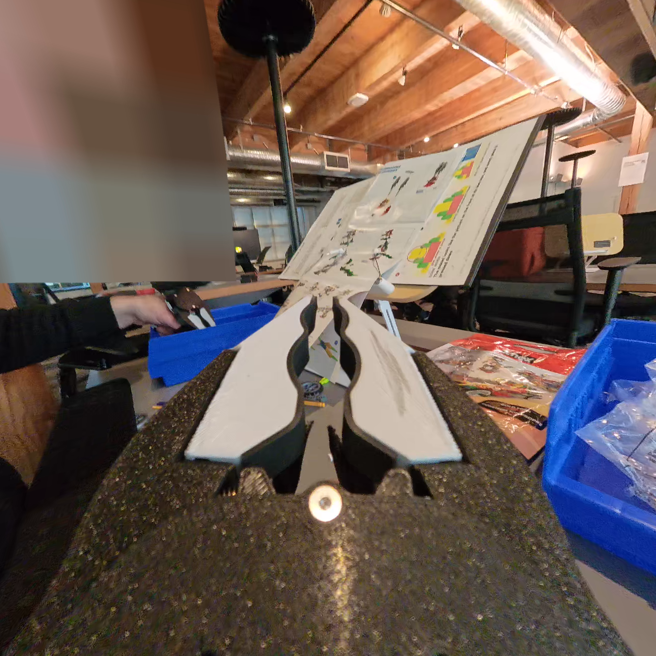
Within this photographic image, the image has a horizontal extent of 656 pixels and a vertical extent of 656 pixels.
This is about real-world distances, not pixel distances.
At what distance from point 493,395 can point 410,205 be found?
1.052ft

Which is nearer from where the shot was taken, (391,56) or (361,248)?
(361,248)

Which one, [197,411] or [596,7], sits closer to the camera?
[197,411]

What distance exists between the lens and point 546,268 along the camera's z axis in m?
1.278

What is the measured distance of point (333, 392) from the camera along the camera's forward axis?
1.502 ft

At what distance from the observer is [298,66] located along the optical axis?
372.6 centimetres

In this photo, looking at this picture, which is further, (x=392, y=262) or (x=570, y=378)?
(x=392, y=262)

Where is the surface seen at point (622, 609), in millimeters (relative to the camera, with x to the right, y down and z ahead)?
(178, 170, 167)

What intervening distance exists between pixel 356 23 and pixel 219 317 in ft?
14.161

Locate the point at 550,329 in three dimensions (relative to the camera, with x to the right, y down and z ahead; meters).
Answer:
(0.990, 0.005, 1.224)

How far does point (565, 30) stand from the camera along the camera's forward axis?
306.3 cm

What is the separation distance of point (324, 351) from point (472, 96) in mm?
6489

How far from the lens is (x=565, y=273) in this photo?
1.188 m

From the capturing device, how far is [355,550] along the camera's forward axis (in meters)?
0.045

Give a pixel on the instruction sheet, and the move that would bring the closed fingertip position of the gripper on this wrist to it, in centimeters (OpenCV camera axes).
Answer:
[408, 220], offset (12.9, -15.9, 29.2)

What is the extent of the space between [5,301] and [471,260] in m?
1.014

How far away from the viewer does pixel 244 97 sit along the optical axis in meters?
4.028

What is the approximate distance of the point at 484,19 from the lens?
2.300m
